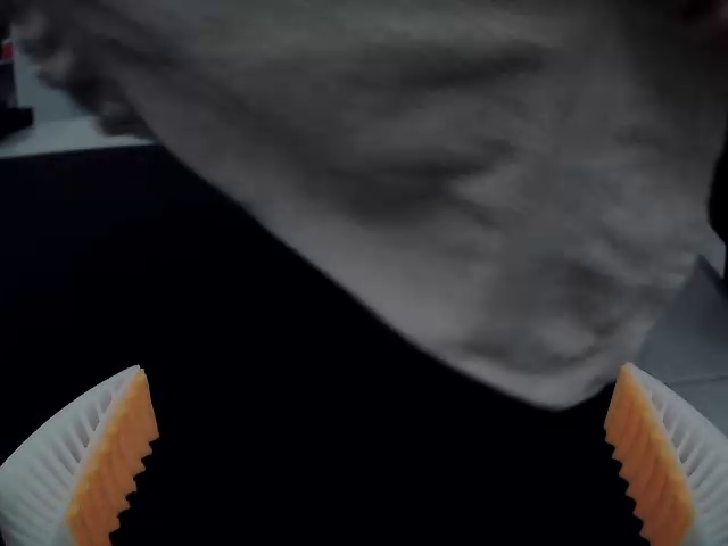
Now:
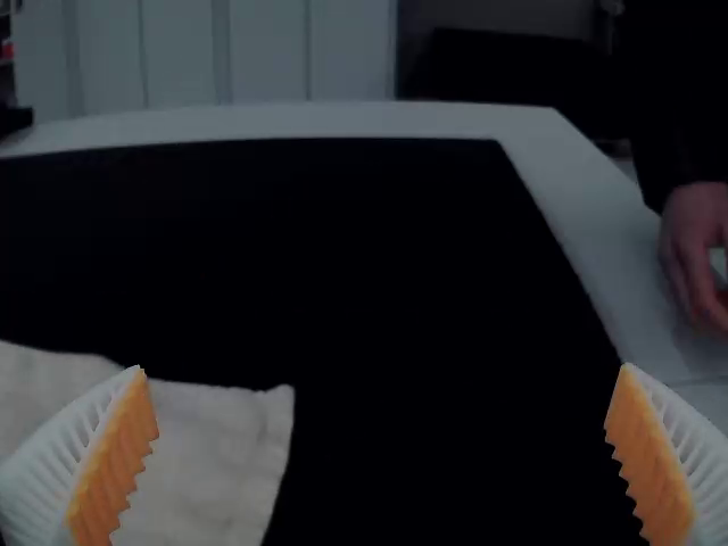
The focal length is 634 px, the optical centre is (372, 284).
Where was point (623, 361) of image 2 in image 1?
[625, 361]
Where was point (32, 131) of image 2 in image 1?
[32, 131]
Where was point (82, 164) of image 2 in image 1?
[82, 164]
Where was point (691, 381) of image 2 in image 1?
[691, 382]
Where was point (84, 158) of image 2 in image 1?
[84, 158]
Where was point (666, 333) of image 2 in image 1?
[666, 334]
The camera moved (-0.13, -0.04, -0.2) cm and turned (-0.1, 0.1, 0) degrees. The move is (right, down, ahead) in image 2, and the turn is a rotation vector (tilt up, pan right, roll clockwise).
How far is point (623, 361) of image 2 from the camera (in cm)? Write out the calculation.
Same point in image 1: (625, 361)
Lens distortion: too large to triangulate
Depth ≈ 44.4 cm
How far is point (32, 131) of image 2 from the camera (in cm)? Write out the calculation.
Same point in image 1: (32, 131)
Lens distortion: too large to triangulate
Depth ≈ 100.5 cm
